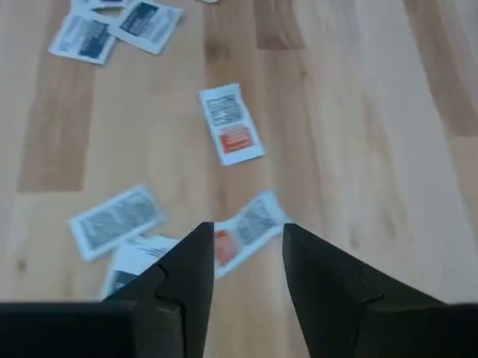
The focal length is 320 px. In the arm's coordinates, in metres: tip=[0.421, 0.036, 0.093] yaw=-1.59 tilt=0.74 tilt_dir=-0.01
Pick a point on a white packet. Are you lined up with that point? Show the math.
White packet: at (230, 122)
Where the gripper would land, going straight down: (235, 269)
Error right in the image ≈ -0.003 m
Error up in the image ≈ 0.104 m
Image right, in the arm's axes = (cos(yaw), sin(yaw)) = (cos(-1.59), sin(-1.59)) = (-0.019, -1.000)
Image up, in the arm's axes = (-sin(yaw), cos(yaw)) = (1.000, -0.019)
Move = error right × image right + error up × image up = -0.003 × (-0.019, -1.000) + 0.104 × (1.000, -0.019) = (0.104, 0.001) m
Target = tip + move = (0.421, 0.036) + (0.104, 0.001) = (0.525, 0.037) m
Distance to move = √(0.104² + 0.001²) = 0.104 m
Lined up (within 0.02 m)? 0.104 ≥ 0.02, so no
